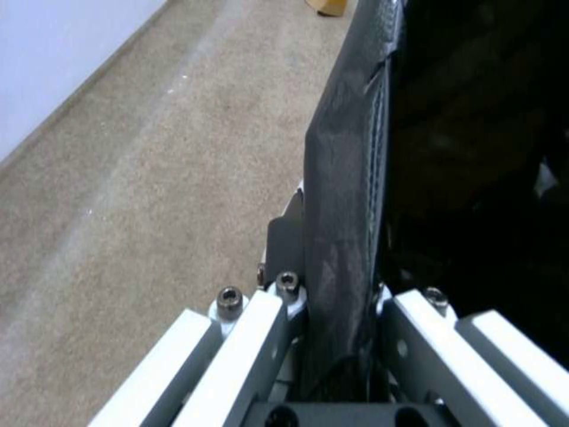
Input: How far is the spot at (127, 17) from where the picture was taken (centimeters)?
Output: Around 69.1cm.
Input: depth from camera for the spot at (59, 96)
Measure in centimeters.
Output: Around 53.1cm.
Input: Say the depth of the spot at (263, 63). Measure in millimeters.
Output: Around 729mm.
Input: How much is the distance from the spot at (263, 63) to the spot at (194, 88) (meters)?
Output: Around 0.187m.
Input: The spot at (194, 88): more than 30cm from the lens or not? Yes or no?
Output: Yes.
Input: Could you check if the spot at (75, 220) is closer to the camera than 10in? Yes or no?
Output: No.
